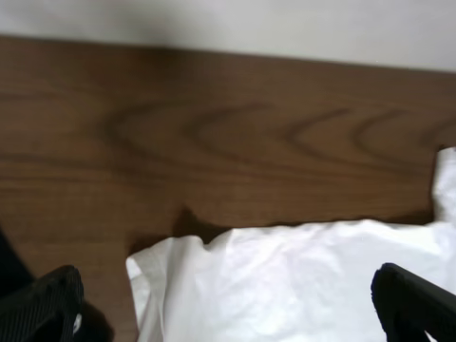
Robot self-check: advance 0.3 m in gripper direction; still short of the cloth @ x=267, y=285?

No.

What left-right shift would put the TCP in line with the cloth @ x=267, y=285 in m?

0.040 to the right

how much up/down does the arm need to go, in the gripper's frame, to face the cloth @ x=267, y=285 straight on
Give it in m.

0.167 down

